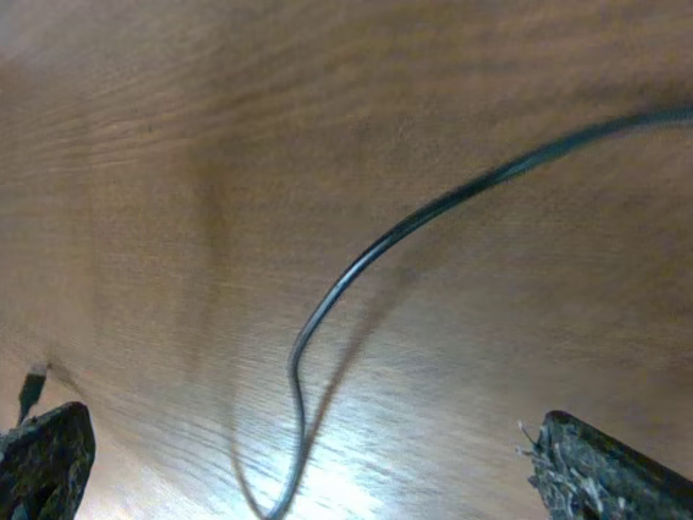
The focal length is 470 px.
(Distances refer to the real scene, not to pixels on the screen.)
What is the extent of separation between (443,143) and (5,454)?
0.391ft

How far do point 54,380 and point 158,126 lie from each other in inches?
9.93

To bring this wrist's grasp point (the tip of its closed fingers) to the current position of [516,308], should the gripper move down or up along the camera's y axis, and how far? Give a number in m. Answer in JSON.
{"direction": "up", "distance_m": 0.022}

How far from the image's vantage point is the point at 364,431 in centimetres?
15.8

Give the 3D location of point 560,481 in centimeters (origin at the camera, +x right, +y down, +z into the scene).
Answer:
(4.0, 4.1, 8.8)

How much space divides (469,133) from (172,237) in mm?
158

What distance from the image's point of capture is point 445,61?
0.429ft

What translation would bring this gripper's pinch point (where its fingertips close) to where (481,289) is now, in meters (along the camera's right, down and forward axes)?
(0.042, -0.027, 0.034)

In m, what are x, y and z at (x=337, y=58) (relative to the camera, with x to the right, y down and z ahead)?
(-0.003, -0.067, 0.155)

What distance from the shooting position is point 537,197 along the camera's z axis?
118 mm

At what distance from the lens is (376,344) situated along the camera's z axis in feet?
0.500

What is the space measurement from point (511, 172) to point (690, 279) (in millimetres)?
44

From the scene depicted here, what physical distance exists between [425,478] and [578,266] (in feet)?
0.257

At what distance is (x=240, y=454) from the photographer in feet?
0.671

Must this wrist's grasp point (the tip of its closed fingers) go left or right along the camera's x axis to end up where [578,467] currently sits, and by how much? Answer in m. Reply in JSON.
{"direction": "right", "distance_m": 0.046}

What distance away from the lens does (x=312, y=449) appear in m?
0.175

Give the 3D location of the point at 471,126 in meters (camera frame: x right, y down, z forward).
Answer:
(0.033, -0.036, 0.127)

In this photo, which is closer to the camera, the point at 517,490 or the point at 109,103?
the point at 517,490

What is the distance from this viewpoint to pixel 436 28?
13.2 cm

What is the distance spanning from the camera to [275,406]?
0.187 metres

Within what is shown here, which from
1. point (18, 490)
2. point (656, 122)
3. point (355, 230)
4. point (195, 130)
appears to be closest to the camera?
point (18, 490)

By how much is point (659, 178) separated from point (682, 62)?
23mm

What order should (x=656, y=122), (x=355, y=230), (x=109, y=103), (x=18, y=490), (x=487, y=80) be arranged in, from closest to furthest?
(x=18, y=490) < (x=656, y=122) < (x=487, y=80) < (x=355, y=230) < (x=109, y=103)

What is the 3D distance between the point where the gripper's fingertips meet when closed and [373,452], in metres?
0.069

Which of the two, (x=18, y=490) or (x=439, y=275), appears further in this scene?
(x=439, y=275)

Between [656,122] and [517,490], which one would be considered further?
[517,490]

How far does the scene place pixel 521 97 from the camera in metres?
0.118
